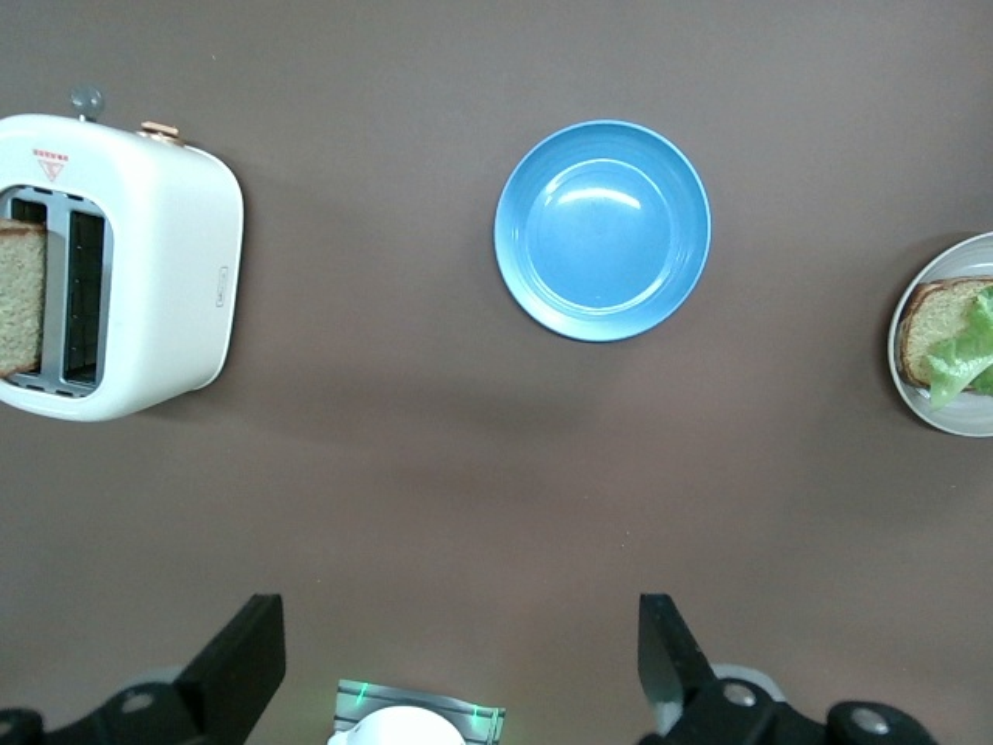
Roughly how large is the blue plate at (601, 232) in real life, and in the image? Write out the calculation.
Actual span ≈ 19.9 cm
Edges: (602, 121), (602, 340)
Apparent span = 340 - 121 = 219 px
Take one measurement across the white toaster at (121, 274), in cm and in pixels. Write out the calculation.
Actual span ≈ 21.2 cm
Edges: (121, 131), (121, 415)
Apparent span = 415 - 131 = 284 px
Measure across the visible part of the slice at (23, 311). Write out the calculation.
Actual span ≈ 10.8 cm
Edges: (23, 222), (23, 370)
Apparent span = 370 - 222 = 148 px
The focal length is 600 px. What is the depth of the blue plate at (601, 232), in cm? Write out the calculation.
Distance from the camera = focal length · actual span / apparent span = 600 · 19.9 / 219 = 54.5 cm
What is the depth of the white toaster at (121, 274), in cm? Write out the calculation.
Distance from the camera = focal length · actual span / apparent span = 600 · 21.2 / 284 = 44.8 cm
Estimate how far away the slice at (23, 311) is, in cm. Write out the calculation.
Distance from the camera = focal length · actual span / apparent span = 600 · 10.8 / 148 = 43.8 cm
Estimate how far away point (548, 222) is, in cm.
57.3
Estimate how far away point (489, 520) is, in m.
0.647
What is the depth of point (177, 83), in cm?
56.0
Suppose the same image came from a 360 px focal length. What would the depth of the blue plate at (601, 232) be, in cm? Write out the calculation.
Distance from the camera = focal length · actual span / apparent span = 360 · 19.9 / 219 = 32.7 cm
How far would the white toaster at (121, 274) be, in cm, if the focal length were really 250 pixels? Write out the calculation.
Distance from the camera = focal length · actual span / apparent span = 250 · 21.2 / 284 = 18.7 cm
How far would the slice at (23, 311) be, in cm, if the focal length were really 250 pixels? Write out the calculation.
Distance from the camera = focal length · actual span / apparent span = 250 · 10.8 / 148 = 18.2 cm
